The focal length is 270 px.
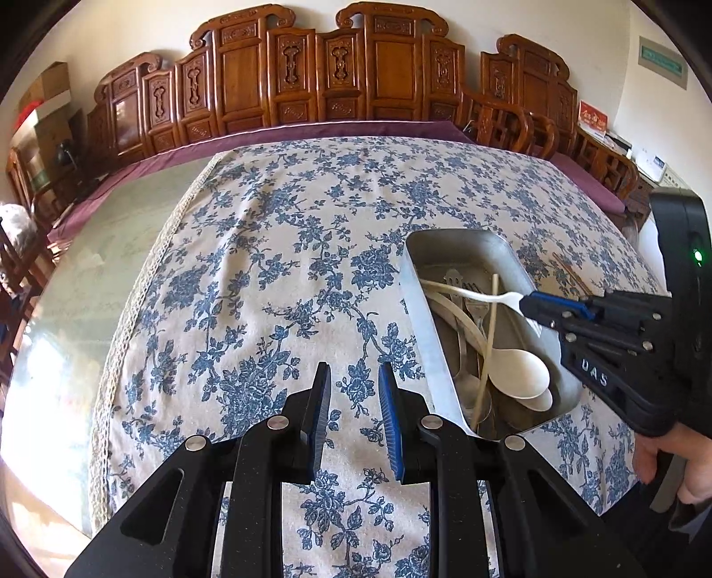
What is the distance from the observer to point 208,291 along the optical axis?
0.284m

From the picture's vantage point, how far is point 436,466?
6.0 centimetres

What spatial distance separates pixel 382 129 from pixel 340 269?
93.1cm

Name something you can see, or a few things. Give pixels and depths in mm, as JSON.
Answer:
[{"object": "fork", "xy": [472, 296], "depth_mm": 243}, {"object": "tray", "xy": [416, 311], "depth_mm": 236}, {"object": "floral tablecloth", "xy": [276, 267], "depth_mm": 308}]

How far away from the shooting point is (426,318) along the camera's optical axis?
0.688ft

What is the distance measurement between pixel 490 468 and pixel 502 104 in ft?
3.627

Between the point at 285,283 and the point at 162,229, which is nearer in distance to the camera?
the point at 285,283

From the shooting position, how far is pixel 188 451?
2.51 inches

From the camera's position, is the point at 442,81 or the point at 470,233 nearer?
the point at 470,233

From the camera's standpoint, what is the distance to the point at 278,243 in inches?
13.16

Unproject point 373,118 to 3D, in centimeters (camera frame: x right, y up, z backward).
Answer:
(8.4, 84.7, -105.2)

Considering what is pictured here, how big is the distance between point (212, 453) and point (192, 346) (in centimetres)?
21.2

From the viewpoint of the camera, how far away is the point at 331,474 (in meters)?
0.177

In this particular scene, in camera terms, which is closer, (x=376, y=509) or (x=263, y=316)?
(x=376, y=509)

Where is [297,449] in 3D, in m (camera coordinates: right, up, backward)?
(-0.018, -0.045, -0.074)

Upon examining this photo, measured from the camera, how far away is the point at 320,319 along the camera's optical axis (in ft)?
0.870

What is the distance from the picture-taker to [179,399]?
0.207m

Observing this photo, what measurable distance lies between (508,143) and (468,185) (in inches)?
22.76
